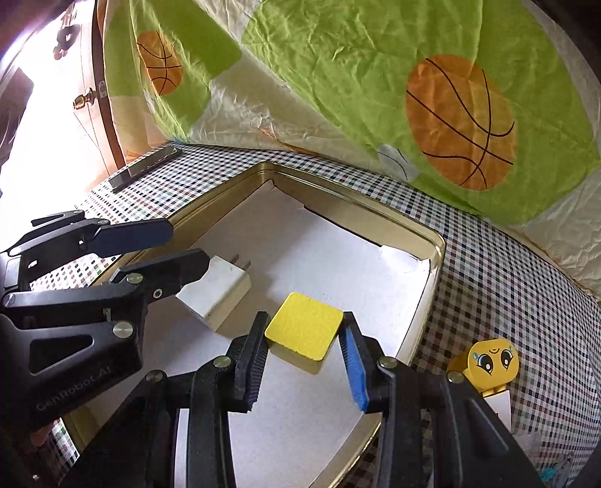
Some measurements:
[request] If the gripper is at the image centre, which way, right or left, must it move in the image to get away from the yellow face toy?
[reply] left
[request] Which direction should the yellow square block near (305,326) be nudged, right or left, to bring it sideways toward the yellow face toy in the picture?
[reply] right
